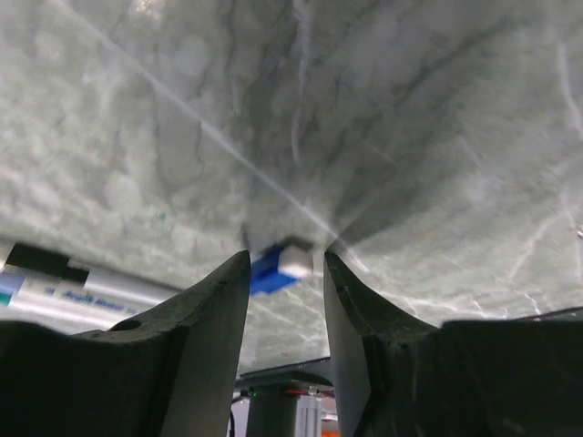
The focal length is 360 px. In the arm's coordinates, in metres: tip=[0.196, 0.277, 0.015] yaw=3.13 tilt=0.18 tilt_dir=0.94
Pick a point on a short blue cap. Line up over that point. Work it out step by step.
Short blue cap: at (266, 271)
Spot straight below the gripper: (285, 261)
Gap right in the picture ≈ -0.007 m
Gap up in the picture ≈ 0.001 m
Picture right, in the arm's axes = (cos(yaw), sin(yaw)) = (cos(3.13), sin(3.13)) = (-1.000, 0.012)
Picture up, in the arm's axes = (-sin(yaw), cos(yaw)) = (-0.012, -1.000)
Move = gap right × picture right + gap up × picture up = -0.007 × (-1.000, 0.012) + 0.001 × (-0.012, -1.000) = (0.007, -0.001) m
Target = tip + move = (0.196, 0.277) + (0.007, -0.001) = (0.203, 0.276) m
Distance to move = √(0.007² + (-0.001)²) = 0.007 m
Lined up to begin with (within 0.02 m)? 0.007 < 0.02, so yes
